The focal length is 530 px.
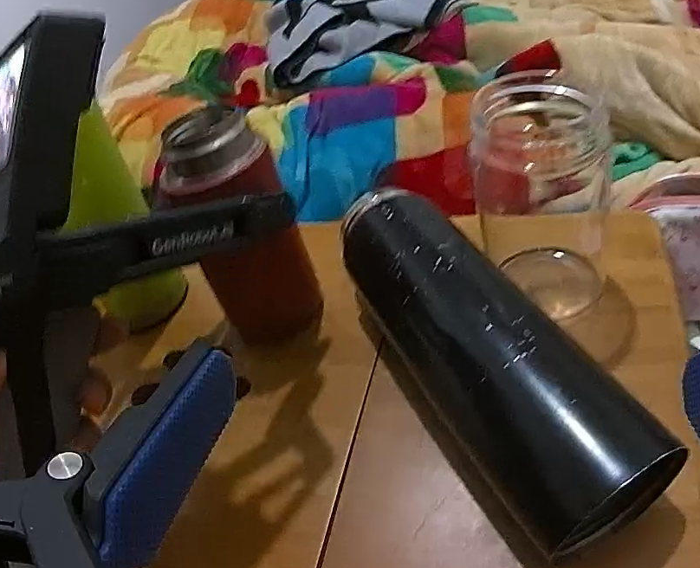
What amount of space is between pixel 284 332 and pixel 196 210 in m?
0.12

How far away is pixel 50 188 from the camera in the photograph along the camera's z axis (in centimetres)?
15.8

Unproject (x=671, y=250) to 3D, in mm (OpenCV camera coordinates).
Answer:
(272, -22, 397)

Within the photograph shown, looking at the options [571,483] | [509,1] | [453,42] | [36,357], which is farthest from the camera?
[509,1]

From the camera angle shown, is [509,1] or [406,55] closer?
[406,55]

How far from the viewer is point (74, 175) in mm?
282

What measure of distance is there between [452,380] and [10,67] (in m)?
0.21

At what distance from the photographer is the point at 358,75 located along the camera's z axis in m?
0.69

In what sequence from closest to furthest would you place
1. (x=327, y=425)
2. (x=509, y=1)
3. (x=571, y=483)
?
(x=571, y=483) < (x=327, y=425) < (x=509, y=1)

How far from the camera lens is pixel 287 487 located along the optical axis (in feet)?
0.80

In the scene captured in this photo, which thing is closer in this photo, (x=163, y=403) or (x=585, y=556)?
(x=163, y=403)

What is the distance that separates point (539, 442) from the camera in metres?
0.17

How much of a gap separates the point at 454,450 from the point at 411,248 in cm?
9.7

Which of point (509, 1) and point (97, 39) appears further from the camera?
point (509, 1)

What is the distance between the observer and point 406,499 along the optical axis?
225mm

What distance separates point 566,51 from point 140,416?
0.60 metres

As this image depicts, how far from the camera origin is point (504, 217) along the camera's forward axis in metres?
0.24

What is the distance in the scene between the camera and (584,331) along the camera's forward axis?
0.860ft

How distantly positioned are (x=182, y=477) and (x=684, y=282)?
17.83 inches

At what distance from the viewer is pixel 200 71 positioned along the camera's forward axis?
98.7 centimetres

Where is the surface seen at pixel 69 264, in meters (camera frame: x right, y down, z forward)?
(-0.096, -0.003, 0.164)

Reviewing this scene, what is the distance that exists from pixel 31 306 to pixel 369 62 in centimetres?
64.2

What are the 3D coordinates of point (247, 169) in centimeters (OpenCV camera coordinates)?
(-5.0, -5.3, 25.1)
